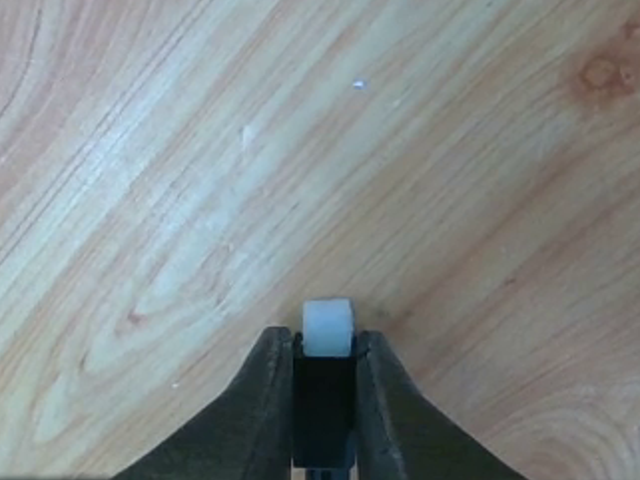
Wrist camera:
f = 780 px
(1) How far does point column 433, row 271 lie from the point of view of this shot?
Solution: 5.8 inches
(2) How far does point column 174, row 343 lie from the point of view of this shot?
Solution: 6.1 inches
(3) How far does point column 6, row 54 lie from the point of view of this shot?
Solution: 5.7 inches
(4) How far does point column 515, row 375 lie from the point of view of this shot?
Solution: 5.9 inches
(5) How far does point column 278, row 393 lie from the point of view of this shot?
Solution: 4.3 inches
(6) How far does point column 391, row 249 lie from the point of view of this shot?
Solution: 5.8 inches
